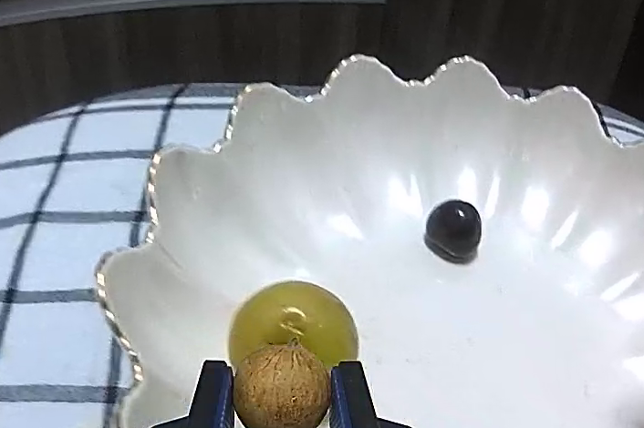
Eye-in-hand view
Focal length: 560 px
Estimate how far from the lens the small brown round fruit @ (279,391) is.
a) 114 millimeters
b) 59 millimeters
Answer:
a) 114 millimeters
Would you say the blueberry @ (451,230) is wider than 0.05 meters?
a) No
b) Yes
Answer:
a) No
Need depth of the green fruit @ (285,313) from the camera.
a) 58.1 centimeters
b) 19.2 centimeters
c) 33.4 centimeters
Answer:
b) 19.2 centimeters
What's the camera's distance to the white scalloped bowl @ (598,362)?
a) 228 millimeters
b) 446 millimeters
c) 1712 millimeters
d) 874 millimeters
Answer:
a) 228 millimeters
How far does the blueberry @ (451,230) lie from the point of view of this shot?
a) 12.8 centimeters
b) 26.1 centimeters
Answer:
b) 26.1 centimeters
